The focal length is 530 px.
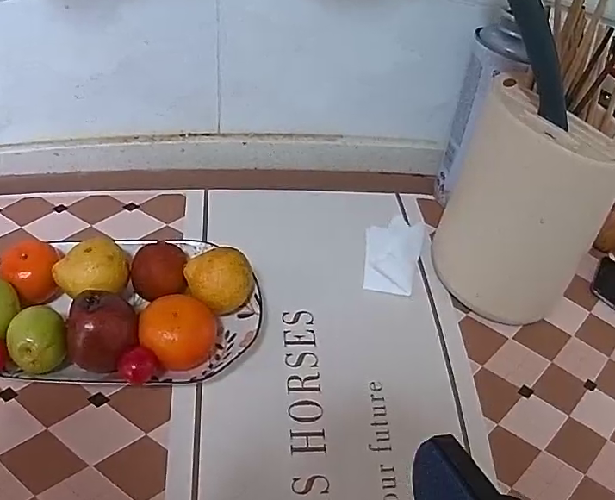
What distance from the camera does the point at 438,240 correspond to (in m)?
0.555

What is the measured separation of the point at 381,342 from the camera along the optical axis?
491mm

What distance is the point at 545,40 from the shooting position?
384 millimetres

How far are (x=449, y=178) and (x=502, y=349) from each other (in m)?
0.213

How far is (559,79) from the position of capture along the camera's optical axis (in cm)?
39.8

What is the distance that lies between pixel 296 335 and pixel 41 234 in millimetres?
302

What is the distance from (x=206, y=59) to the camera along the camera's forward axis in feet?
1.782

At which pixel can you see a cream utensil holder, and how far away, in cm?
(528, 220), 44.2 cm

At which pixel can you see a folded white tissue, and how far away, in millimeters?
(394, 254), 545 millimeters

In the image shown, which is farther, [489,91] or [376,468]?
[489,91]

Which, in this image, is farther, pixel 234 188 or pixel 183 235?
pixel 234 188

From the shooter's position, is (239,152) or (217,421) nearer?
(217,421)

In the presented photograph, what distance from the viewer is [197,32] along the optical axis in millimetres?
518

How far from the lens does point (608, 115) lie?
1.443 feet

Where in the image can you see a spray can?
(468,116)

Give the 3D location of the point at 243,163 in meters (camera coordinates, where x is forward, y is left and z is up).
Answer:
(0.636, 0.076, 0.105)

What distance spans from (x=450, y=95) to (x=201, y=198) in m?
0.325

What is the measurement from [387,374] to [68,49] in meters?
0.462

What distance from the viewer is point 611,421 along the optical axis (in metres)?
0.458

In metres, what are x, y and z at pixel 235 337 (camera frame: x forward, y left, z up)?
(0.455, 0.062, -0.076)
